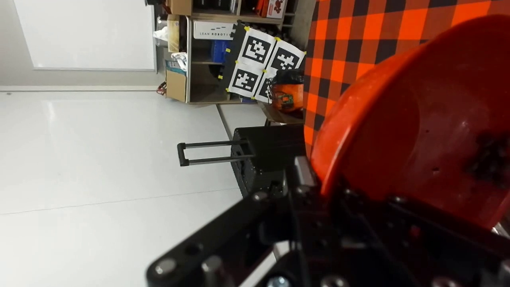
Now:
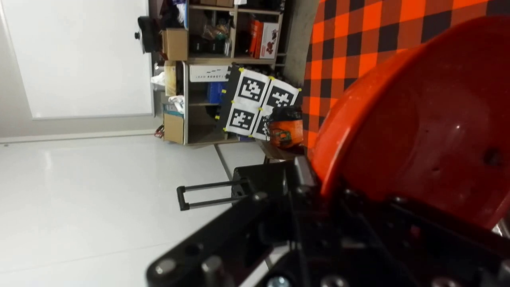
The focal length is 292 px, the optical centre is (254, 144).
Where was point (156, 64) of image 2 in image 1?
[159, 18]
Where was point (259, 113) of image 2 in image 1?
[263, 74]
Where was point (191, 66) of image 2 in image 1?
[195, 22]
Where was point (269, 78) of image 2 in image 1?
[275, 39]
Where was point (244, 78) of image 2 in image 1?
[250, 37]
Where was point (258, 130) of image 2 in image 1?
[261, 93]
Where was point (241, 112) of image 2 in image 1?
[245, 73]
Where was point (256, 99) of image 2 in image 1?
[261, 60]
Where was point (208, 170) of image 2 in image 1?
[209, 129]
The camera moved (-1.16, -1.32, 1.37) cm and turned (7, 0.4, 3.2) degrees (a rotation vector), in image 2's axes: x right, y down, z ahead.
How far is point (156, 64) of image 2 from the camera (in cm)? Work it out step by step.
Match in image 1: (159, 18)
Lens distortion: small
Corrected for the turn = (159, 18) rotated by (-7, -0.4, -3.2) degrees = (155, 63)
Parallax in x = 155 - 156 = -1 px, too small to triangulate
Depth ~ 272.1 cm
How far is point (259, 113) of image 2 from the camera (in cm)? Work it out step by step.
Match in image 1: (263, 74)
Lens distortion: small
Corrected for the turn = (263, 74) rotated by (-7, -0.4, -3.2) degrees = (258, 110)
Parallax in y = 110 - 113 = -3 px, too small to triangulate
Depth ~ 234.1 cm
